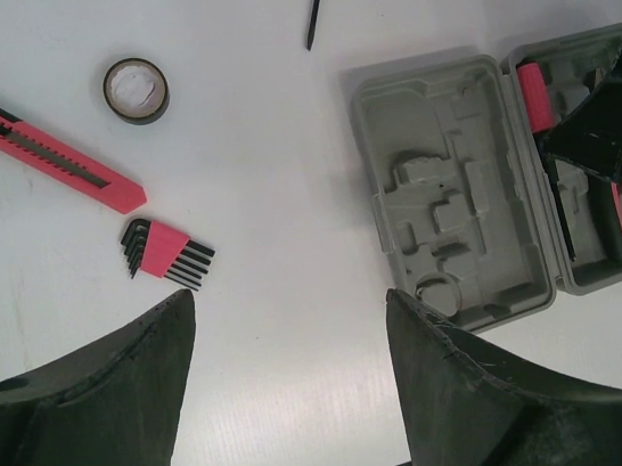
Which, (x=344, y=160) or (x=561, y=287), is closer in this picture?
(x=344, y=160)

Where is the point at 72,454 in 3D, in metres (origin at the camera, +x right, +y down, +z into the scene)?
(-0.037, 0.034, 0.065)

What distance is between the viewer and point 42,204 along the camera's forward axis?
0.293m

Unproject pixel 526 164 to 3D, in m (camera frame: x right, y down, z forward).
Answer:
(0.170, -0.054, 0.354)

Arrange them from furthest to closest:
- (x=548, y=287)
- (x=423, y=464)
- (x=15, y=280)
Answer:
(x=548, y=287) > (x=15, y=280) > (x=423, y=464)

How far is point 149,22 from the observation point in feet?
1.027

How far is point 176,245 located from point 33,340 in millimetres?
114

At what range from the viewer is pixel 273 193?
1.080ft

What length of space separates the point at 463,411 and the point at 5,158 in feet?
1.057

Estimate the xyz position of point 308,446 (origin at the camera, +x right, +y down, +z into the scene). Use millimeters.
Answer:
(-2, 161, 329)

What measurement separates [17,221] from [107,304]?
0.266ft

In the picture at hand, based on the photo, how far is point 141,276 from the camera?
30.6 centimetres

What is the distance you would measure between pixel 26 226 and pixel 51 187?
31 mm

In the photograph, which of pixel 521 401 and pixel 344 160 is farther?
pixel 344 160

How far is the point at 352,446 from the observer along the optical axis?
0.337 m

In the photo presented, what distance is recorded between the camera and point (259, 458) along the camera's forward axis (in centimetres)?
32.0

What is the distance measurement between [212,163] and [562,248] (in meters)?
0.281

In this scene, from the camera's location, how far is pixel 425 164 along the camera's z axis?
336mm

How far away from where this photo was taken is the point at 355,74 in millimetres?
347

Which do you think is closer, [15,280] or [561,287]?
[15,280]

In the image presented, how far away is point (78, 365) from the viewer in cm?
8.3

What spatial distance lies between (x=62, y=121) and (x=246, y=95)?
0.129 metres

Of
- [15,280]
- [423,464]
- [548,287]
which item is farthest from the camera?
[548,287]
